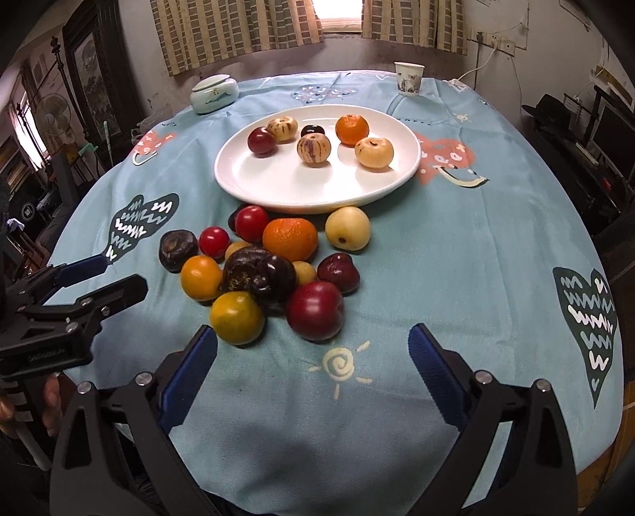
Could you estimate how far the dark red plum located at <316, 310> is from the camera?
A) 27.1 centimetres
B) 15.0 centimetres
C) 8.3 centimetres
B) 15.0 centimetres

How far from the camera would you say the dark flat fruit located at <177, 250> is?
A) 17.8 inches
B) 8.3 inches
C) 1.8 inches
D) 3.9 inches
B) 8.3 inches

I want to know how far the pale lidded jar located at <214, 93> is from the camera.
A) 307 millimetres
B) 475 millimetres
B) 475 millimetres

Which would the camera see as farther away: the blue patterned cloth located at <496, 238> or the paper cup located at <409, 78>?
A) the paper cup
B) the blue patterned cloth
A) the paper cup

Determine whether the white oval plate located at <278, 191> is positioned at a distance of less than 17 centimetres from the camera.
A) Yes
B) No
B) No

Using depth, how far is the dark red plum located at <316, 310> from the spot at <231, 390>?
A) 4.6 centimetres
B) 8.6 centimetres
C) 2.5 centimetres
B) 8.6 centimetres

